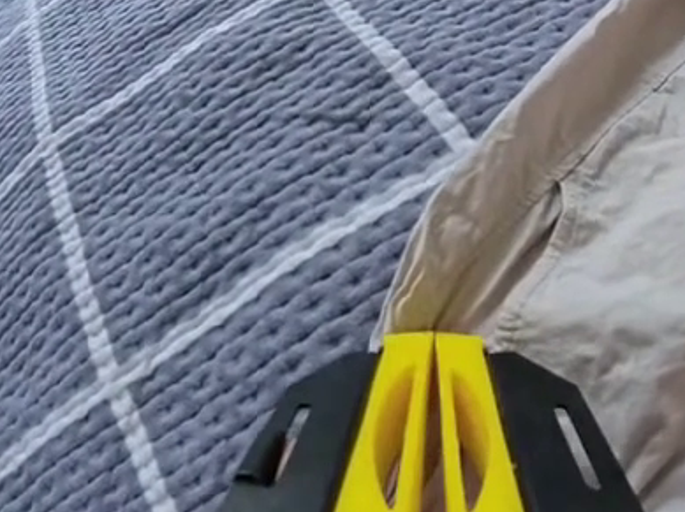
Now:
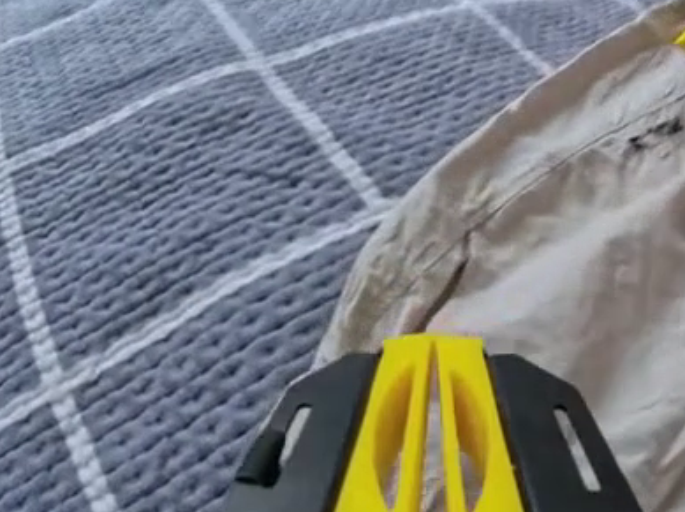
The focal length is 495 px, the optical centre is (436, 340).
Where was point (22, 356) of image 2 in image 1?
[78, 349]
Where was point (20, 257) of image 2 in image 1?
[71, 239]
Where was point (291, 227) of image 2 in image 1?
[359, 183]
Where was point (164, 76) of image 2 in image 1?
[212, 13]
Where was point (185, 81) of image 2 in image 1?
[236, 16]
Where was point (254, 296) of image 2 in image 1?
[316, 273]
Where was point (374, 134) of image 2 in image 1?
[458, 56]
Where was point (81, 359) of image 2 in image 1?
[136, 351]
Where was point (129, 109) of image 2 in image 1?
[176, 57]
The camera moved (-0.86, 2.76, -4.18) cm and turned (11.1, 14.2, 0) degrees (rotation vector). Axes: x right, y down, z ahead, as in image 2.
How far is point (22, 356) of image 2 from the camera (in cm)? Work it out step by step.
Same point in image 1: (78, 349)
Lens distortion: too large to triangulate
Depth by eye ≈ 17.8 cm
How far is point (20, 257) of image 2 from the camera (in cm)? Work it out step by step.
Same point in image 1: (71, 239)
Lens distortion: too large to triangulate
Depth by eye ≈ 19.7 cm
